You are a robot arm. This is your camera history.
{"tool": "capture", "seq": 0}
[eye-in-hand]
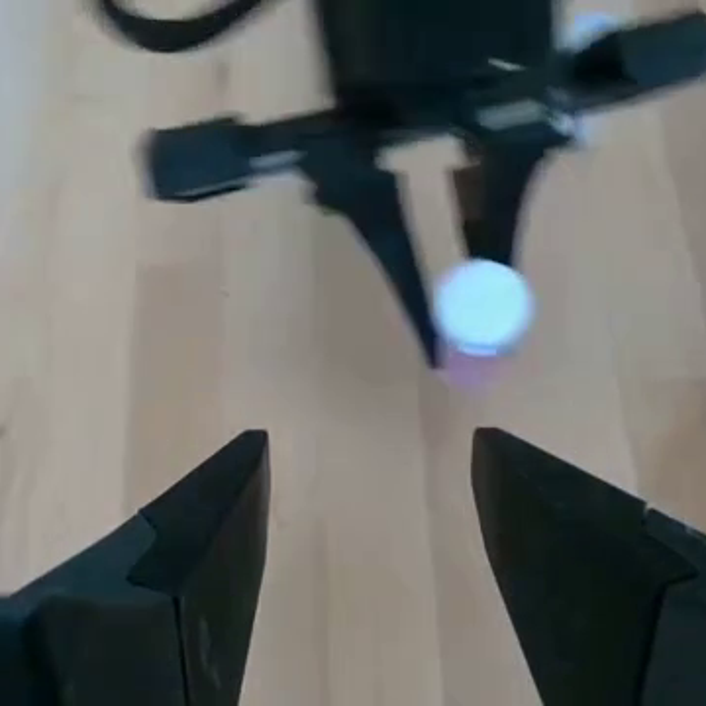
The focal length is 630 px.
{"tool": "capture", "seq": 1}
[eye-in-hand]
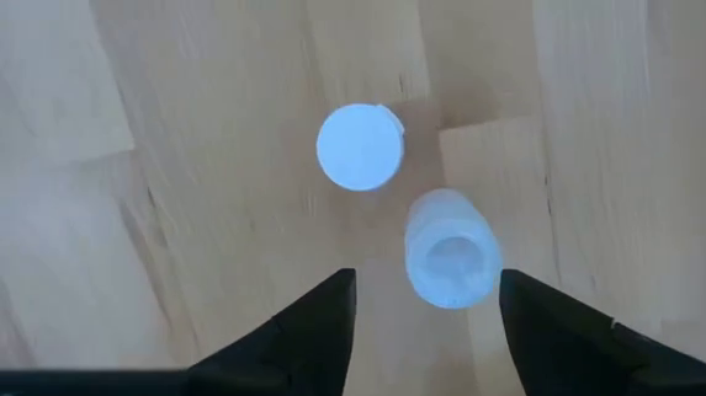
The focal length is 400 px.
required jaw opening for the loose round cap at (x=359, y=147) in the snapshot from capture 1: 3 cm
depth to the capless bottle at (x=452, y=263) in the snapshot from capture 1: 13 cm
